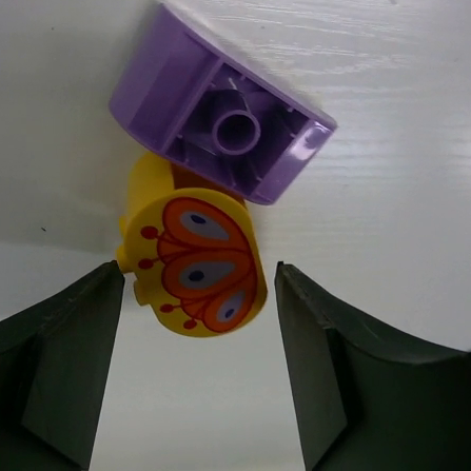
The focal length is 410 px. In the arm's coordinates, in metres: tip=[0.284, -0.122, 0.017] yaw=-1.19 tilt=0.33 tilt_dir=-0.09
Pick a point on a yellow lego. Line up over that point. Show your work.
Yellow lego: pixel (196, 266)
Spot straight below the gripper: (197, 269)
Error right in the image: about -0.001 m
Error up in the image: about 0.016 m
Image right, in the arm's axes = (cos(yaw), sin(yaw)) = (cos(-1.19), sin(-1.19)) = (0.372, -0.928)
Image up, in the arm's axes = (-sin(yaw), cos(yaw)) = (0.928, 0.372)
Move = error right * image right + error up * image up = -0.001 * (0.372, -0.928) + 0.016 * (0.928, 0.372) = (0.014, 0.007) m
New position = tip + move = (0.284, -0.122) + (0.014, 0.007) = (0.298, -0.115) m
Length of the move = sqrt(0.014^2 + 0.007^2) = 0.016 m
Already lined up (within 0.02 m)? 0.016 < 0.02, so yes
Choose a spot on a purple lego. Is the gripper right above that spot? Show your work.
Purple lego: pixel (222, 123)
Spot straight below the gripper: (197, 269)
Error right in the image: about 0.008 m
Error up in the image: about 0.057 m
Image right, in the arm's axes = (cos(yaw), sin(yaw)) = (cos(-1.19), sin(-1.19)) = (0.372, -0.928)
Image up, in the arm's axes = (-sin(yaw), cos(yaw)) = (0.928, 0.372)
Move = error right * image right + error up * image up = 0.008 * (0.372, -0.928) + 0.057 * (0.928, 0.372) = (0.056, 0.014) m
New position = tip + move = (0.284, -0.122) + (0.056, 0.014) = (0.340, -0.108) m
Length of the move = sqrt(0.056^2 + 0.014^2) = 0.058 m
Lined up (within 0.02 m)? 0.058 >= 0.02, so no
